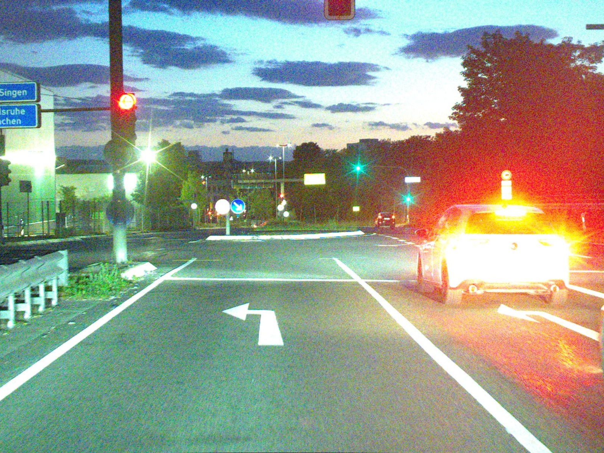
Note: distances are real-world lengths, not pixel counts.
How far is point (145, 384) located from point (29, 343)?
3132 millimetres

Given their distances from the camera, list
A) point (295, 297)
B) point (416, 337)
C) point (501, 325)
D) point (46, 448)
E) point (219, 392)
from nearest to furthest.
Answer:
point (46, 448), point (219, 392), point (416, 337), point (501, 325), point (295, 297)

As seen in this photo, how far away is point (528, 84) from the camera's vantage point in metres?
79.8

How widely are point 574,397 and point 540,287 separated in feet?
25.5

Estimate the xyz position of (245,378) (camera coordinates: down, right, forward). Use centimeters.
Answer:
(127, -47, 1090)

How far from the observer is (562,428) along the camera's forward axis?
28.1ft

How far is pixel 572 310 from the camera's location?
58.9 feet

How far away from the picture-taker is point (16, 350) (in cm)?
1273

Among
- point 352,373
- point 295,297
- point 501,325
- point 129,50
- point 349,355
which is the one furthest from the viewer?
point 129,50

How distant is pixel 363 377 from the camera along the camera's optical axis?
11.0 metres

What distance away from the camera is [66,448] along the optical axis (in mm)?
7835

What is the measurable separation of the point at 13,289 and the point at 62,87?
41.5 metres

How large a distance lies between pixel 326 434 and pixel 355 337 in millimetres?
5790

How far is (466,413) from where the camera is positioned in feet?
30.6

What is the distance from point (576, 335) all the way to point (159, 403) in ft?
21.3

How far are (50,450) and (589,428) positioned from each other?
11.7 feet

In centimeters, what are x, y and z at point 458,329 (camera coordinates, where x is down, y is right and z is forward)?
(119, 183, 1512)

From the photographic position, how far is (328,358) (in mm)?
12417

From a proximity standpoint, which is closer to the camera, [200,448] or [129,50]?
[200,448]

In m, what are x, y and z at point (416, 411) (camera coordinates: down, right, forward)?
(1.32, 0.82, 9.30)

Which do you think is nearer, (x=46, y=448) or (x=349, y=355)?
(x=46, y=448)

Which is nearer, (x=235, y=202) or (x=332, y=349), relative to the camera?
(x=332, y=349)

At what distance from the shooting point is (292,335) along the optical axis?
14.3 m
